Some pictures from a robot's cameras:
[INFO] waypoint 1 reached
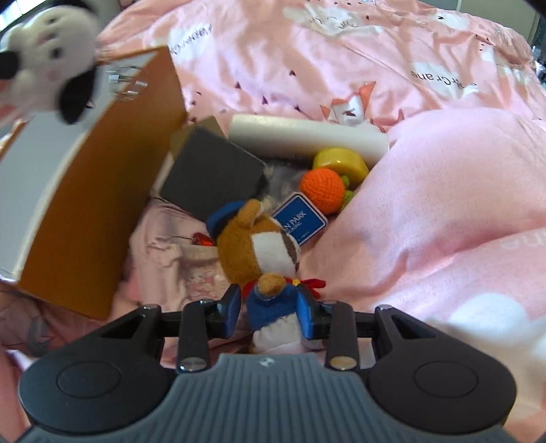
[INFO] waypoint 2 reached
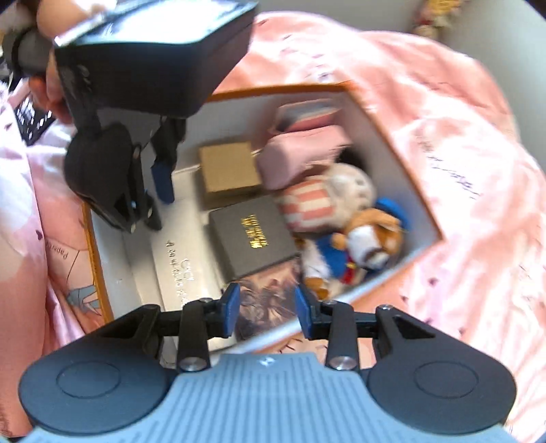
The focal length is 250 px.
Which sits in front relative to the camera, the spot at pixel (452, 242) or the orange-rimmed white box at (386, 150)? The orange-rimmed white box at (386, 150).
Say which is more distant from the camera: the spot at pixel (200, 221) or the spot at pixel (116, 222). The spot at pixel (200, 221).
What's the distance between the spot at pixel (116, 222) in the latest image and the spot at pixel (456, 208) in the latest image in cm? About 43.5 cm.
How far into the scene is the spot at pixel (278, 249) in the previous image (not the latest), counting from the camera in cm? About 16.4 cm.
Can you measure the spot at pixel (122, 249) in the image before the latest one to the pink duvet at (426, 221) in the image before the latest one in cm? About 26.6 cm.
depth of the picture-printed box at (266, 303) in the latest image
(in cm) About 23.7 cm.
